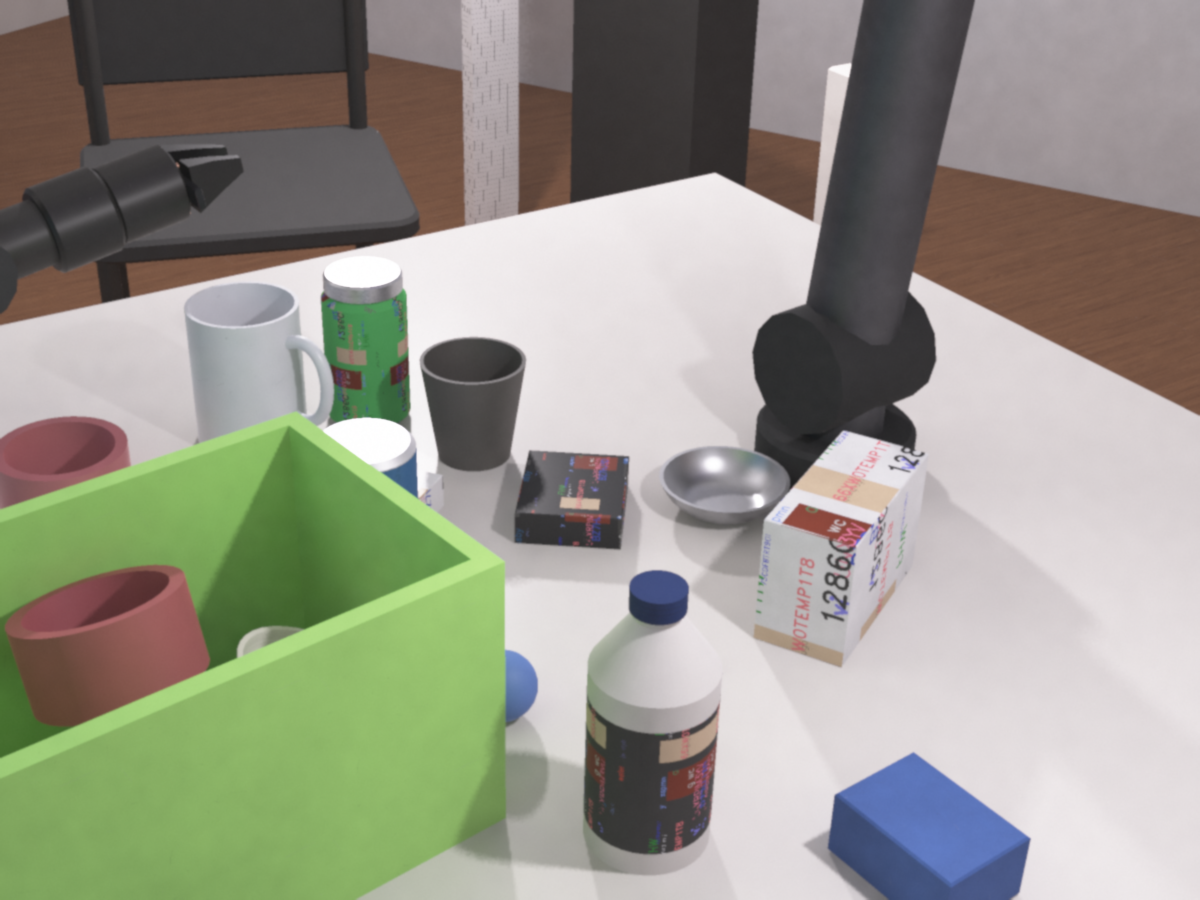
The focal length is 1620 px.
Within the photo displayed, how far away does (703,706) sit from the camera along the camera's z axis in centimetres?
81.5

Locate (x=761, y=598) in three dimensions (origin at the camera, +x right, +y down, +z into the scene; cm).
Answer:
(10.3, 9.4, 102.8)

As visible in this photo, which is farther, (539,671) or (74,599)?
(539,671)

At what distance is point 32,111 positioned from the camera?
3.925 meters

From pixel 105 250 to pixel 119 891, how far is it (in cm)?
62.9

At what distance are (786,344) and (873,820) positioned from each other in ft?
1.409

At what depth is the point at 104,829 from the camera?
2.325 ft

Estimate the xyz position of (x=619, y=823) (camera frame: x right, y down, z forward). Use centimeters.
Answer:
(1.0, 19.5, 84.6)

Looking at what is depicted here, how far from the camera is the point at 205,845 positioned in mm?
752

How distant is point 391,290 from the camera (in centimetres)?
121.9

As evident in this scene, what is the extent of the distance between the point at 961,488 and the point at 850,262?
20.9 cm

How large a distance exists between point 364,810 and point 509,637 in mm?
240

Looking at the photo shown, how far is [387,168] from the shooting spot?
231.7 cm

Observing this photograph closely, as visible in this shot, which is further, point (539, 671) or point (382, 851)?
point (539, 671)

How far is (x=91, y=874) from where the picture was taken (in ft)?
2.343

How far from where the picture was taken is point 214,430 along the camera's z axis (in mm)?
1219

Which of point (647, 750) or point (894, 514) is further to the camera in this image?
point (894, 514)

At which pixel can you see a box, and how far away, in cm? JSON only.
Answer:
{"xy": [839, 547], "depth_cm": 98.1}
